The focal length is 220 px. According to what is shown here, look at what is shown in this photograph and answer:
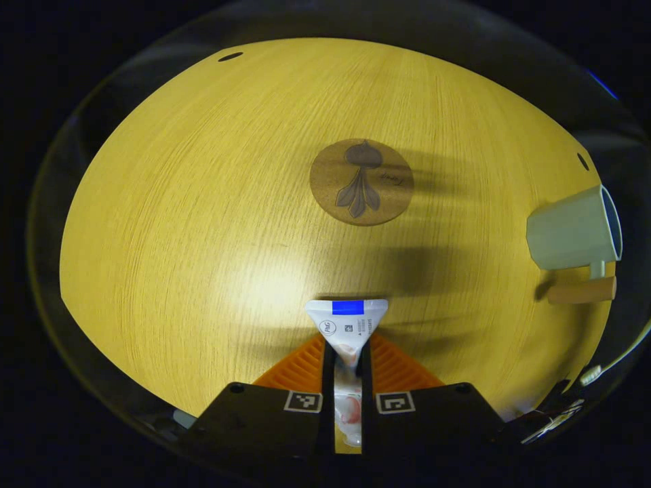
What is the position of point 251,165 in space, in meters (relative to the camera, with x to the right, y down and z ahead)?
(-0.062, -0.071, 0.159)

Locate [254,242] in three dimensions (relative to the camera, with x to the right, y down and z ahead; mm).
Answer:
(-52, -1, 152)

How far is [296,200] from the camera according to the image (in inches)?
6.09

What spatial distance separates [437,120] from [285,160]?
155 mm

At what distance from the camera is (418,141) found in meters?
0.16

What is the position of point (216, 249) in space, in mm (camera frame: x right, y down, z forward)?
(-84, 4, 153)

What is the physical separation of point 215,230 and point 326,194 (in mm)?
91

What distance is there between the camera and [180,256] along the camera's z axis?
0.15 metres

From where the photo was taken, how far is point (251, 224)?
0.15 meters

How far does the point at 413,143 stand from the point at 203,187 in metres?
0.18

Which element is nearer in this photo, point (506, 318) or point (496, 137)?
point (506, 318)

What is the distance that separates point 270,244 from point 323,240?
0.126 ft

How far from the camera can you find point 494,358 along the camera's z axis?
132 millimetres

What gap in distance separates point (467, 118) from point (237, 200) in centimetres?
25.2

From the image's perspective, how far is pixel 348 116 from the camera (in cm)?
16.2

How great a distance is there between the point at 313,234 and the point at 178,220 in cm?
12.1

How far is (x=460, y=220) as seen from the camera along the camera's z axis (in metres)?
0.15

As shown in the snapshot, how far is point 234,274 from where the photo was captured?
15.0 cm

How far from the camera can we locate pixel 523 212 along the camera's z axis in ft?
0.49
